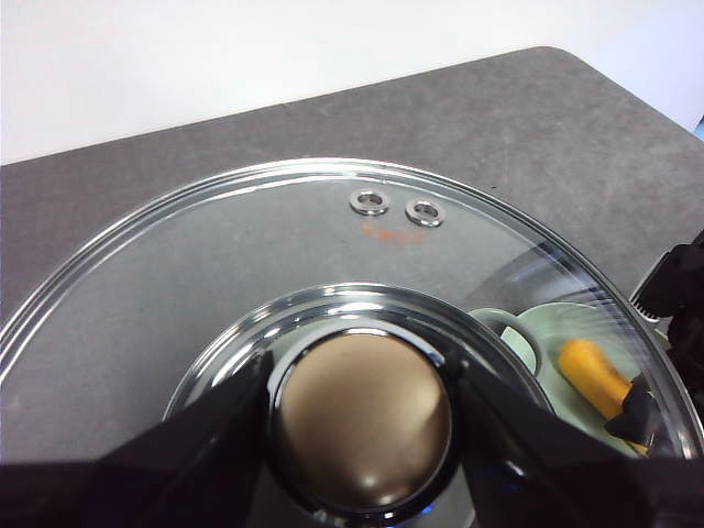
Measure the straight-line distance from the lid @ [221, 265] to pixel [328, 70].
40.3 centimetres

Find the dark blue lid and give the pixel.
not found

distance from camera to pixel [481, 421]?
10.7 centimetres

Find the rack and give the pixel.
not in view

